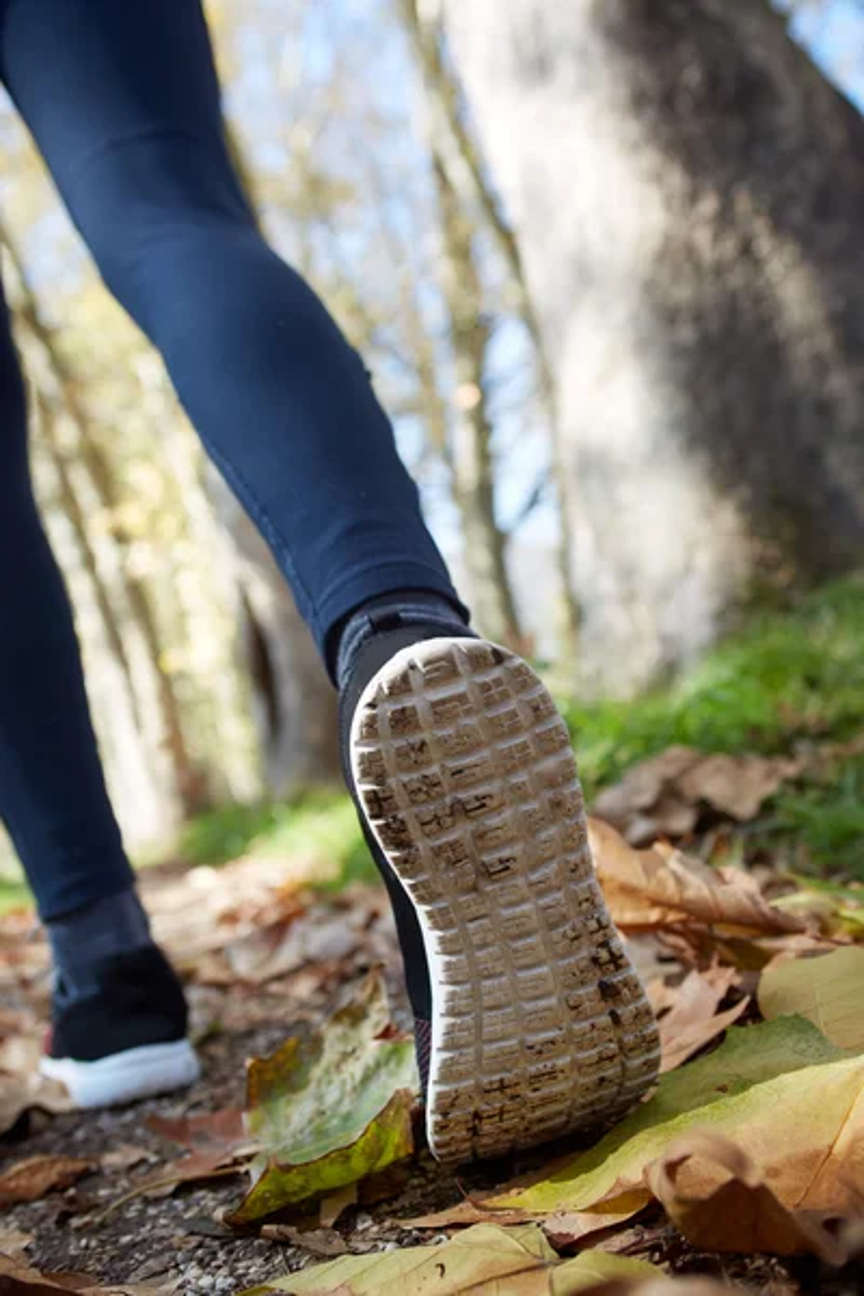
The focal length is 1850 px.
[request] I want the one farther from the camera, the white rubber outsole at 502,901 or the shoe upper at 119,1009.
[reply] The shoe upper
[request] How much distance separates the camera from the dry brown leaf at 677,891? Use m.
[reply] 1.069 m
[request] Tell me which of point 3,616 and point 385,478 sits nearer to the lens.
[reply] Point 385,478
[request] the depth at point 65,1009? Use m.
[reply] 1.238 m
[request] Depth of point 212,309 from the viewer? Use m.
[reply] 1.028 m
[request] dist the white rubber outsole at 502,901 to the dry brown leaf at 677,891? Use m.
[reply] 0.202 m
